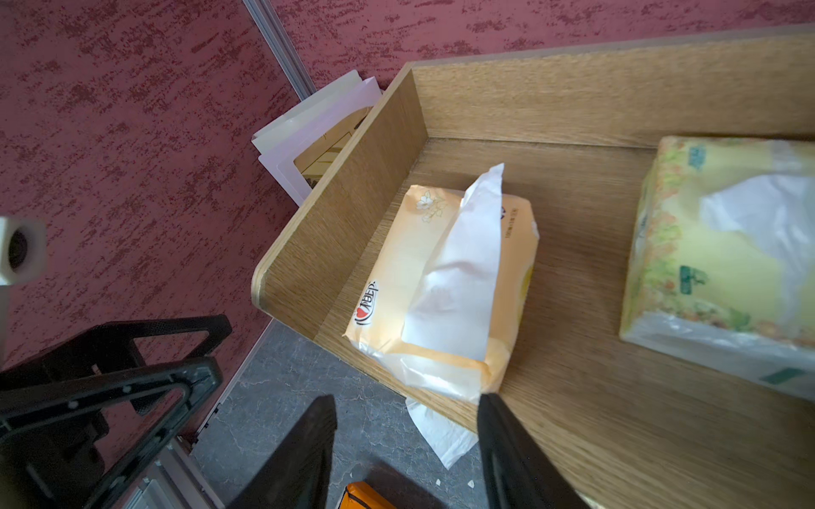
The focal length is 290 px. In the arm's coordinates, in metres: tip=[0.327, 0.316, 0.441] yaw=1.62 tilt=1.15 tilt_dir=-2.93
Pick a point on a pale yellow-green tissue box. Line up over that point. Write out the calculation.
Pale yellow-green tissue box: pixel (720, 303)
Spot straight below the gripper: (460, 447)
Error right in the image ≈ 0.135 m
Error up in the image ≈ 0.046 m
Image right, in the arm's axes = (cos(yaw), sin(yaw)) = (cos(1.62), sin(1.62)) = (-0.049, 0.999)
Image up, in the arm's axes = (-sin(yaw), cos(yaw)) = (-0.999, -0.049)
Move = error right × image right + error up × image up = 0.135 × (-0.049, 0.999) + 0.046 × (-0.999, -0.049) = (-0.053, 0.133) m
New position = tip + move = (0.327, 0.316) + (-0.053, 0.133) = (0.274, 0.449) m
Distance to move = √((-0.053)² + 0.133²) = 0.143 m
Lined up already (within 0.02 m)? 0.143 ≥ 0.02, so no
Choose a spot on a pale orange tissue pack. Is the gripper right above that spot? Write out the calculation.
Pale orange tissue pack: pixel (422, 366)
Spot straight below the gripper: (460, 447)
Error right in the image ≈ -0.008 m
Error up in the image ≈ 0.031 m
Image right, in the arm's axes = (cos(yaw), sin(yaw)) = (cos(1.62), sin(1.62)) = (-0.049, 0.999)
Image up, in the arm's axes = (-sin(yaw), cos(yaw)) = (-0.999, -0.049)
Move = error right × image right + error up × image up = -0.008 × (-0.049, 0.999) + 0.031 × (-0.999, -0.049) = (-0.031, -0.010) m
New position = tip + move = (0.327, 0.316) + (-0.031, -0.010) = (0.296, 0.306) m
Distance to move = √((-0.031)² + (-0.010)²) = 0.033 m
Lined up (within 0.02 m)? 0.033 ≥ 0.02, so no
